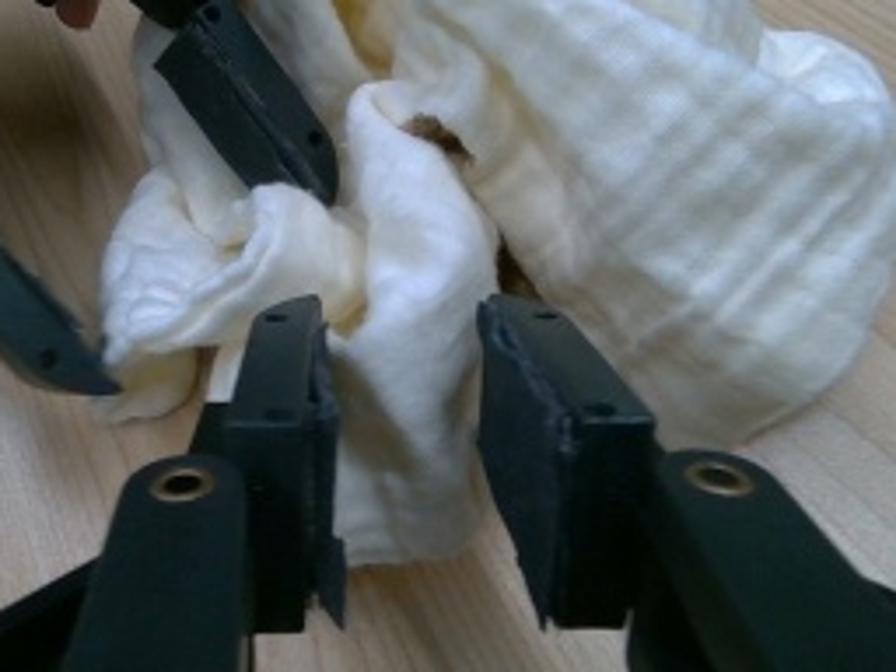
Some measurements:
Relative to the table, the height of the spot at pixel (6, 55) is 0.0 inches.
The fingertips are 1.0 inches off the table.
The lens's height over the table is 4.9 inches.
